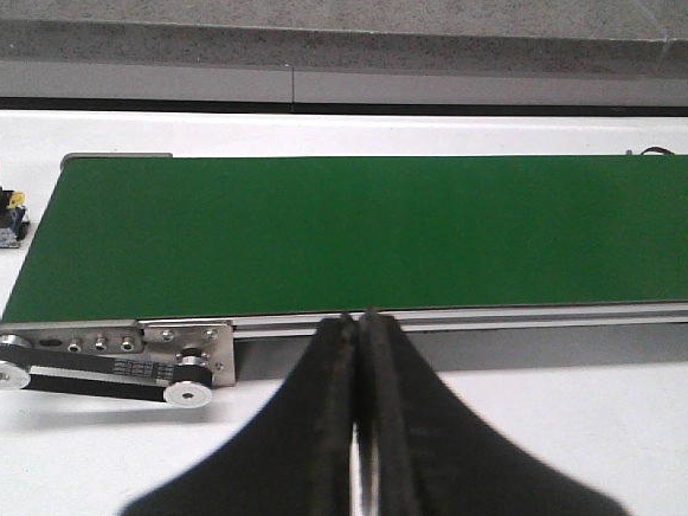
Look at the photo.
viewer distance to the spot at pixel (396, 142) (cm): 58.0
the spot at pixel (191, 365) compared to the spot at pixel (267, 432), nearer: spot at pixel (267, 432)
range to the spot at pixel (36, 257) (cm): 36.4
deeper of the spot at pixel (124, 223) and the spot at pixel (19, 371): spot at pixel (124, 223)
distance from camera to the spot at pixel (64, 490) (cm): 34.1
